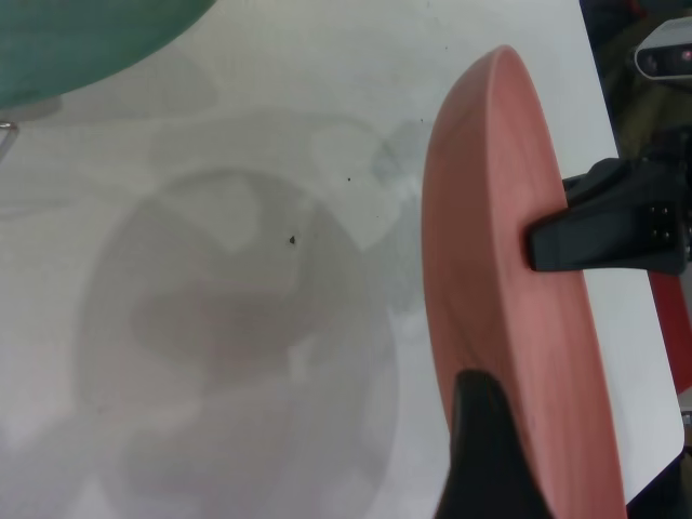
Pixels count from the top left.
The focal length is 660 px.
Prompt: need distance the surface at (559,152) to the surface at (84,358)
Answer in cm.
Response: 47.9 centimeters

Prompt: From the camera's point of view, which is nearer: the surface at (328,289) or the surface at (413,141)?
Response: The surface at (328,289)

Prompt: ok so the surface at (212,119) and the surface at (84,358), which one is further away from the camera in this shot
Response: The surface at (212,119)

Prompt: I'd like the distance from the camera to the surface at (11,344). Answer in cm.
Response: 25.4 centimeters

